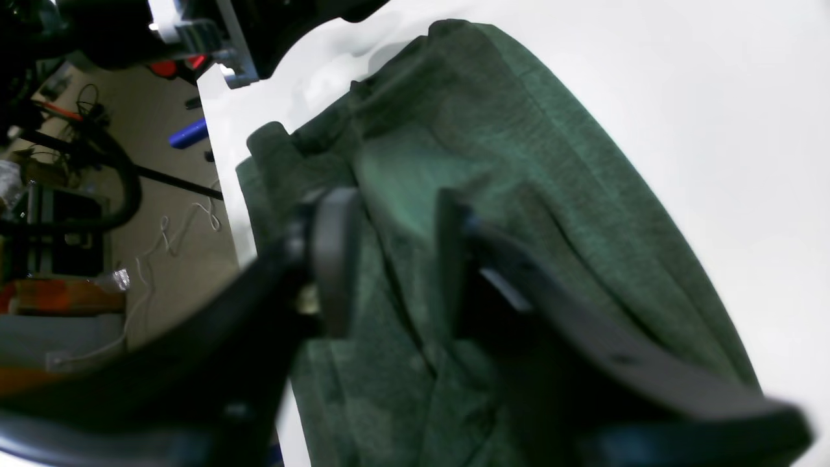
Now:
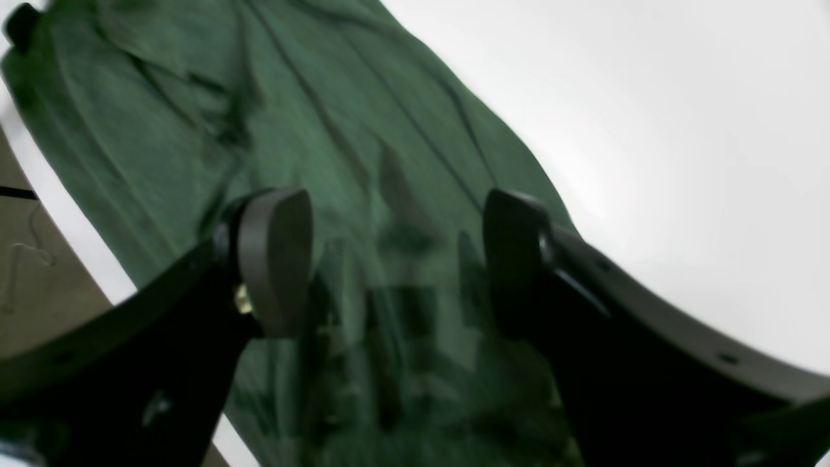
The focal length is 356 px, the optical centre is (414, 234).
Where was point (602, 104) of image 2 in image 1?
out of view
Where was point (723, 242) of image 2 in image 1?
out of view
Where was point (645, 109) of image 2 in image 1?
out of view
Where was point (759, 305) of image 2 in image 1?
out of view
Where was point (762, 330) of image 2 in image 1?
out of view
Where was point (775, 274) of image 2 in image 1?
out of view
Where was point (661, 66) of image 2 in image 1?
out of view
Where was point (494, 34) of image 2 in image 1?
out of view
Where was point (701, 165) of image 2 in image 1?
out of view
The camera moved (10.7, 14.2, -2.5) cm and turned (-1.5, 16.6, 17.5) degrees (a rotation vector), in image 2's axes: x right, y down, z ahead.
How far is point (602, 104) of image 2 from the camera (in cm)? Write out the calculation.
In image 1: out of view, so can't triangulate
Estimated depth: about 16.7 cm
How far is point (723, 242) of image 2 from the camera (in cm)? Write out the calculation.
In image 1: out of view, so can't triangulate
Estimated depth: about 15.5 cm
